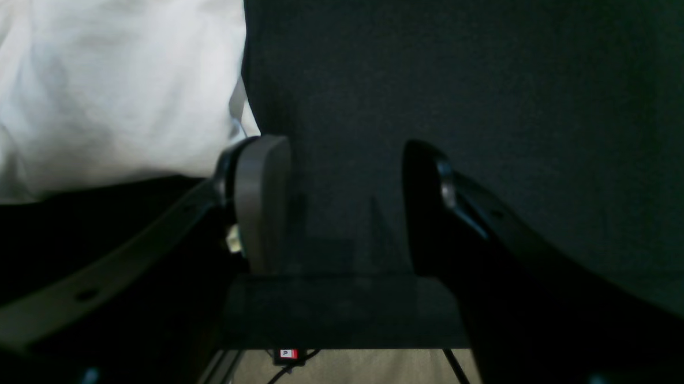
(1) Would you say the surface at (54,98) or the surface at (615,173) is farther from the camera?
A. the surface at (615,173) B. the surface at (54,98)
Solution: A.
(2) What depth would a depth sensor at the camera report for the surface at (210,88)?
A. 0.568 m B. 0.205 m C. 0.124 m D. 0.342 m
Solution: B.
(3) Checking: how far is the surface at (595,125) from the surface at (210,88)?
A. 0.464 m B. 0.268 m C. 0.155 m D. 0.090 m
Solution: B.
